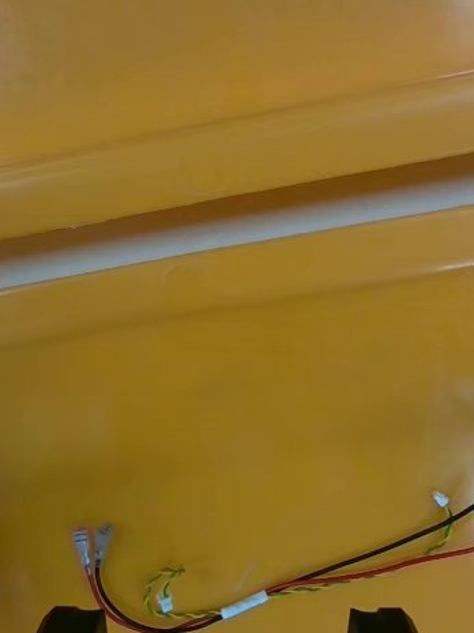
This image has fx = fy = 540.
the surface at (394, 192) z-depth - 7.3 inches
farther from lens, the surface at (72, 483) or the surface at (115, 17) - the surface at (72, 483)
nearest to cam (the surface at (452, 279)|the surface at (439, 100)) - the surface at (439, 100)
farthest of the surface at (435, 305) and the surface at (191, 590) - the surface at (191, 590)
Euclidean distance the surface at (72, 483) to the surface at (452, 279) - 6.8 inches
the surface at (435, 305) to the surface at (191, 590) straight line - 6.5 inches
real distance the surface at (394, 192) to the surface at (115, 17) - 4.2 inches
